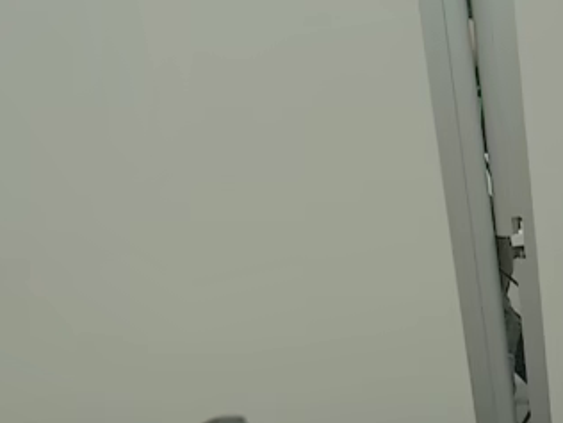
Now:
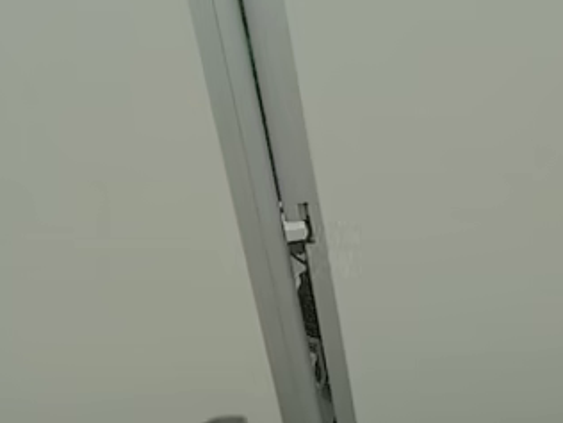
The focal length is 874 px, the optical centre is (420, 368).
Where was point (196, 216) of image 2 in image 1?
[406, 225]
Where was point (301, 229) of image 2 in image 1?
[516, 237]
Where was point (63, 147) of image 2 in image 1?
[283, 153]
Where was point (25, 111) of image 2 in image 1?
[251, 118]
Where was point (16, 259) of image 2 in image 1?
[232, 261]
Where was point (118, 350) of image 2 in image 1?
[321, 353]
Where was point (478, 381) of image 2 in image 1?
out of view
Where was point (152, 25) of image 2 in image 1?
[377, 35]
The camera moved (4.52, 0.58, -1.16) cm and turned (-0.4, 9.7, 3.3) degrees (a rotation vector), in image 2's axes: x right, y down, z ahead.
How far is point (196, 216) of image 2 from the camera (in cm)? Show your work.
Match in image 1: (406, 225)
Lens distortion: small
Without the rotation = (406, 225) rotated by (0.4, -9.7, -3.3) degrees = (247, 221)
Parallax in x = 247 - 196 = 51 px
Pixels from centre = 247 - 420 = -173 px
Depth = (focal length · move right - pixels from centre · move ahead) / parallax = (874 · 4.52 - (-173) · (-1.16)) / 51 = (3950.48 - 200.68) / 51 = 3749.8 / 51 = 73.5 cm
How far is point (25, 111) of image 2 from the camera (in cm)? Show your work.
Match in image 1: (251, 118)
Lens distortion: small
Without the rotation = (251, 118) rotated by (0.4, -9.7, -3.3) degrees = (75, 114)
Parallax in x = 75 - 25 = 50 px
Pixels from centre = 75 - 420 = -345 px
Depth = (focal length · move right - pixels from centre · move ahead) / parallax = (874 · 4.52 - (-345) · (-1.16)) / 50 = (3950.48 - 400.2) / 50 = 3550.28 / 50 = 71.0 cm
